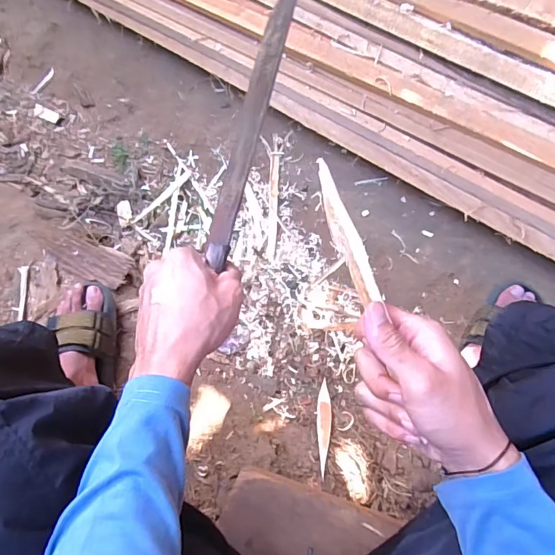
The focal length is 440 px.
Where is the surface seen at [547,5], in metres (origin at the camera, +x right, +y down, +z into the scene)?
(0.332, -0.334, 0.540)

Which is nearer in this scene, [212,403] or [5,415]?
[5,415]

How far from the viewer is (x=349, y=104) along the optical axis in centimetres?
70.2

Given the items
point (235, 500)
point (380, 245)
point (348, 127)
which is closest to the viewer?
point (235, 500)

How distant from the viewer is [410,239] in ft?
2.597

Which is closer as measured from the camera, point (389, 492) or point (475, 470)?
point (475, 470)

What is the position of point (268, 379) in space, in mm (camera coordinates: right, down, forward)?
(-17, 185, 801)

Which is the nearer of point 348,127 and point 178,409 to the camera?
point 178,409

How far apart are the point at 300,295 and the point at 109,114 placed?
24.89 inches

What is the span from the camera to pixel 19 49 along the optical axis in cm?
107.8

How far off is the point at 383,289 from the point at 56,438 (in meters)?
0.627

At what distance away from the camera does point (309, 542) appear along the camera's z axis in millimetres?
549

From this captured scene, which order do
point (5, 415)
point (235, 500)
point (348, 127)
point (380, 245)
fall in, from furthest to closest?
1. point (380, 245)
2. point (348, 127)
3. point (235, 500)
4. point (5, 415)

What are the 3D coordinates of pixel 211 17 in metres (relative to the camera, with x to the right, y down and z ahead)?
(-0.112, -0.443, 0.747)

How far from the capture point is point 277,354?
815 mm

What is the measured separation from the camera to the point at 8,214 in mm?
896

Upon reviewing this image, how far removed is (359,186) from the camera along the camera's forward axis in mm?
819

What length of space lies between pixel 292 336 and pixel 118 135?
0.612 meters

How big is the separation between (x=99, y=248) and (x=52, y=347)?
324 millimetres

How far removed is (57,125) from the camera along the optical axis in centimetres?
102.1

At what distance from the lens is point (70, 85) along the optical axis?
3.404 feet

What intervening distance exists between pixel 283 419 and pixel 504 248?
489mm

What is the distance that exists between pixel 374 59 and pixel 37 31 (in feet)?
2.761
